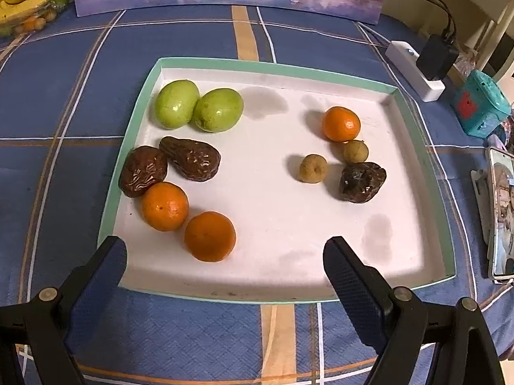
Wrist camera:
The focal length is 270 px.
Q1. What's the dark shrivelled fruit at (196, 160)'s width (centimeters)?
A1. 3.0 centimeters

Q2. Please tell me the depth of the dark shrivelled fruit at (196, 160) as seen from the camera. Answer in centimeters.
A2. 20.2 centimeters

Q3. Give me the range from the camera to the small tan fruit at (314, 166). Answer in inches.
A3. 8.3 inches

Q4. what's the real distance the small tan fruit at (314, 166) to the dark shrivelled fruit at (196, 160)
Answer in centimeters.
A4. 9.6 centimeters

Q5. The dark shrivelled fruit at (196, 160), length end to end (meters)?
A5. 0.044 meters

